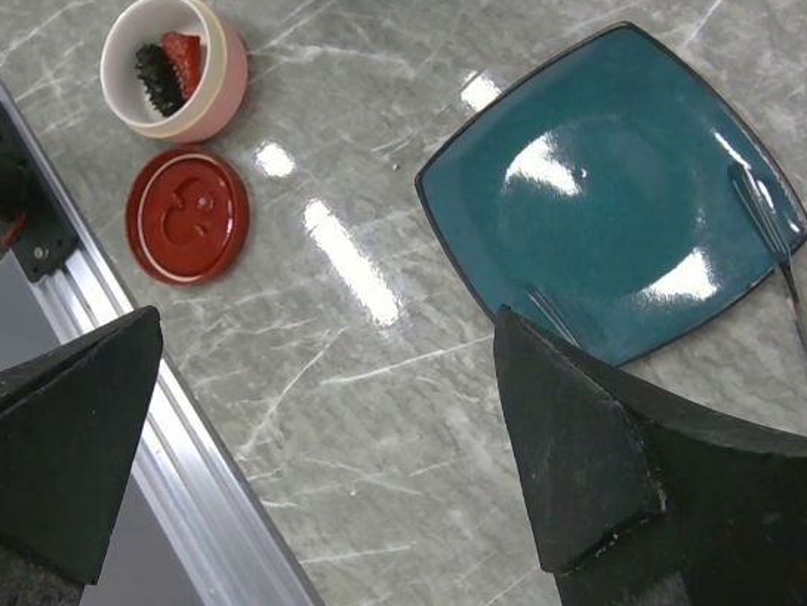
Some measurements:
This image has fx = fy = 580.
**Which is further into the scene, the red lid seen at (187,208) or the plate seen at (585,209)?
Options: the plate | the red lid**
the red lid

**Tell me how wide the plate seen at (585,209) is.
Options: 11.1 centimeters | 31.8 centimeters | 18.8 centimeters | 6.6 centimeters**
18.8 centimeters

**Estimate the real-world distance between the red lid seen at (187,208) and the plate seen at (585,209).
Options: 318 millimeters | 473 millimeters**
318 millimeters

